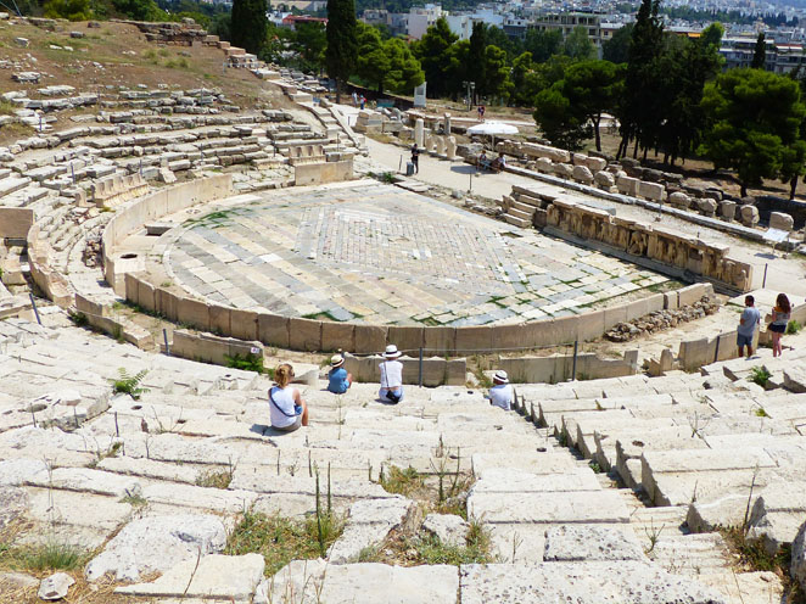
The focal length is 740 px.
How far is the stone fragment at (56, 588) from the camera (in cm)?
405.1
